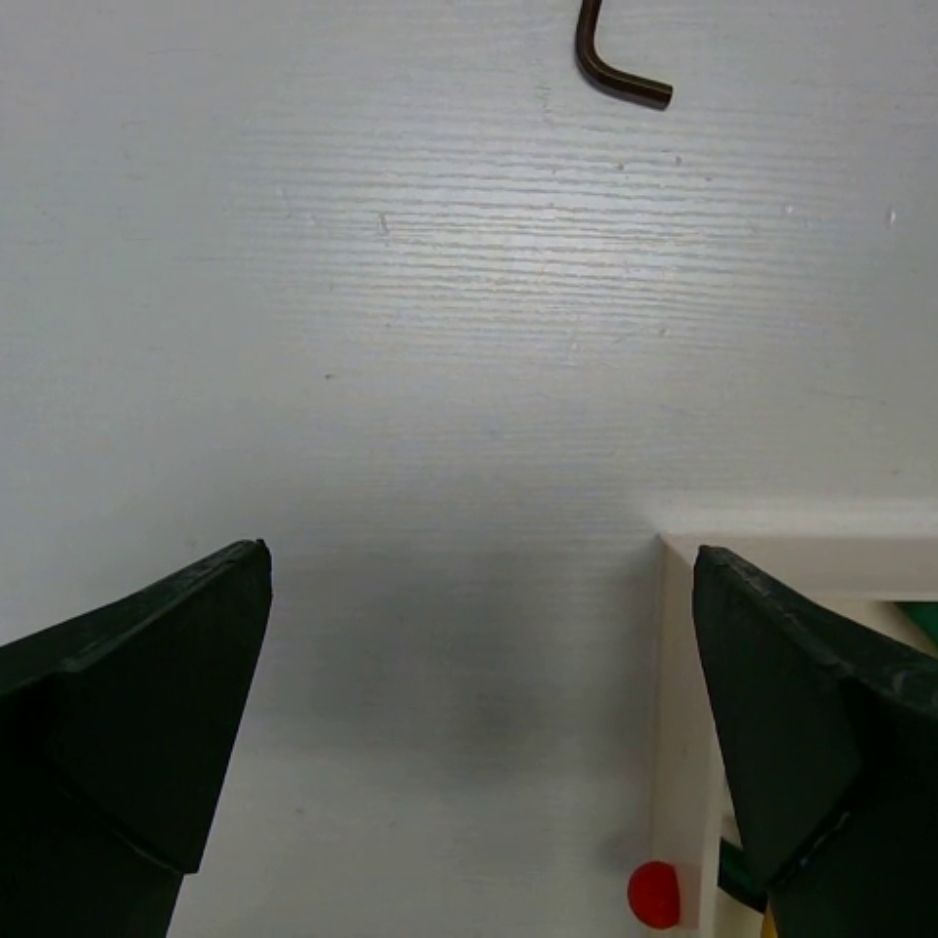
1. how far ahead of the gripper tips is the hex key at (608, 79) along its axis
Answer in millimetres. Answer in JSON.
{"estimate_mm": 168}
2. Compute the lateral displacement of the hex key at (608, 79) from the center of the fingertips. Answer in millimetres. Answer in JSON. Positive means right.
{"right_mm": 37}
